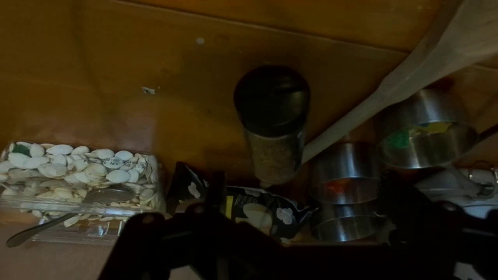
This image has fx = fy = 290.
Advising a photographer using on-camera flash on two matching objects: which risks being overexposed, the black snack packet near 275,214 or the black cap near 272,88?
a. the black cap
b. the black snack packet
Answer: a. the black cap
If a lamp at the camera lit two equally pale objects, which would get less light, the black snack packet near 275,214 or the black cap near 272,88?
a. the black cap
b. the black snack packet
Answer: b. the black snack packet
